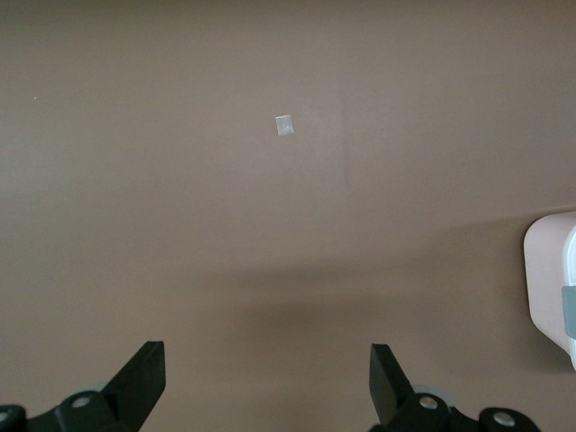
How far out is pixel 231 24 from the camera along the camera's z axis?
0.496 metres

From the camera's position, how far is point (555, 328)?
0.475 meters

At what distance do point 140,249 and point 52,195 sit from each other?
15.7cm

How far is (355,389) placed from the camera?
56.0 cm

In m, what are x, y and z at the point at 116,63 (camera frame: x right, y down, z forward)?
(-0.254, -0.228, 0.504)

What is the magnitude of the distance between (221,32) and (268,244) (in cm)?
31.6

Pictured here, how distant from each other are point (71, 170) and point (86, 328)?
0.252 meters

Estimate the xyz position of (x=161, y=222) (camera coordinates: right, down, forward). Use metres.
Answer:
(-0.198, 0.004, 0.532)

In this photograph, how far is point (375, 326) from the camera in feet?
1.786

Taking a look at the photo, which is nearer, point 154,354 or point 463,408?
point 154,354

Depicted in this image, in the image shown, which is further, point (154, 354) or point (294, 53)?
point (294, 53)

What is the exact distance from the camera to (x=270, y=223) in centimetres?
53.4

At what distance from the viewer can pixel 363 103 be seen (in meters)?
0.501

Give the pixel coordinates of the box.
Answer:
(544,280)

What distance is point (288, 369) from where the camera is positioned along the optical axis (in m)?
0.564

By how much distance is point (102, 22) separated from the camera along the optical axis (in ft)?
1.642

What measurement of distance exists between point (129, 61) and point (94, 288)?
0.351 m
